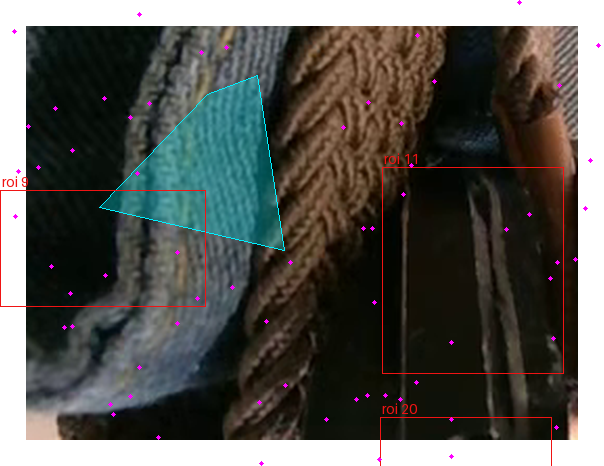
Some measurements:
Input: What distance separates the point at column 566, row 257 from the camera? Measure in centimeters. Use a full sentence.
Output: The distance between the lens and the point at column 566, row 257 is 7.5 centimeters.
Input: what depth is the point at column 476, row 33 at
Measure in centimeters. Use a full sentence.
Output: From where the picture was taken, the point at column 476, row 33 is about 8.4 centimeters away.
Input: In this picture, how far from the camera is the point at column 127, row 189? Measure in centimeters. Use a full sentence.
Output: Along the camera's viewing axis, the point at column 127, row 189 is 6.7 centimeters out.
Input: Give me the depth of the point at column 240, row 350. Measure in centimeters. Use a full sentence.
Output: In camera coordinates, the point at column 240, row 350 has a depth of 7.5 centimeters.
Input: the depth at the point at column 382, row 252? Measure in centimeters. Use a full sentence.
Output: Seen from the camera, the point at column 382, row 252 lies at a depth of 7.4 centimeters.
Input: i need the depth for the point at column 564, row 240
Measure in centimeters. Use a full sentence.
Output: The scene depth at the point at column 564, row 240 is 7.5 centimeters.
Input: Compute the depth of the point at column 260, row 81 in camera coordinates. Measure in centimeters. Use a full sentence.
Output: The distance between the lens and the point at column 260, row 81 is 6.7 centimeters.
